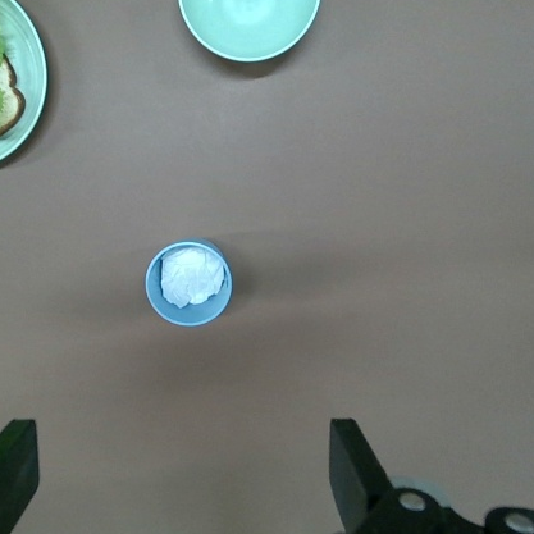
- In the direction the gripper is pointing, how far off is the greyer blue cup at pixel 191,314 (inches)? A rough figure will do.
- About 13in.
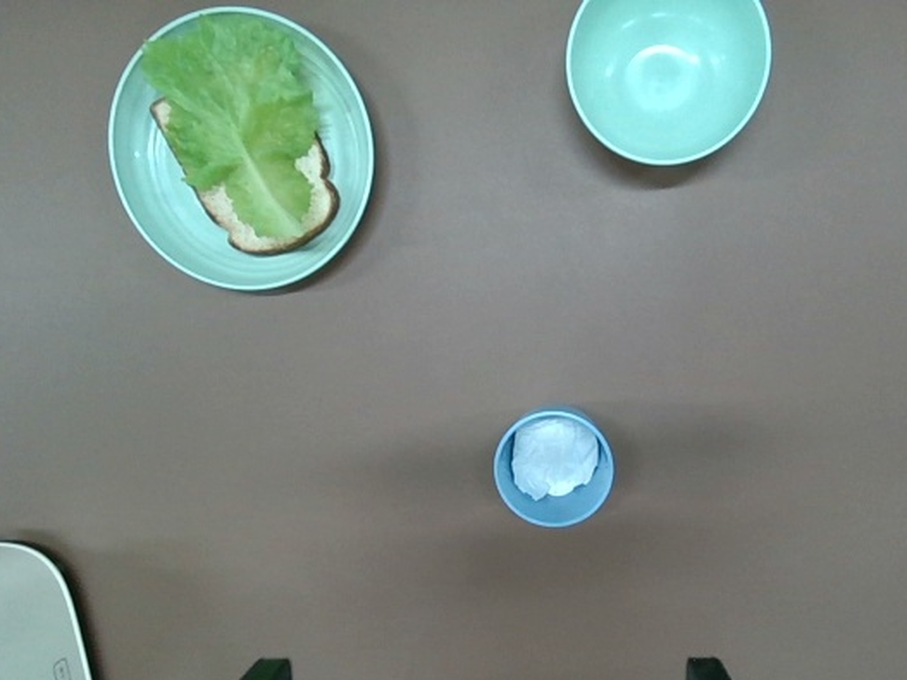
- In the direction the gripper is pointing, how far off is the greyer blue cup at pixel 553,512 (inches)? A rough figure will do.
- About 13in.
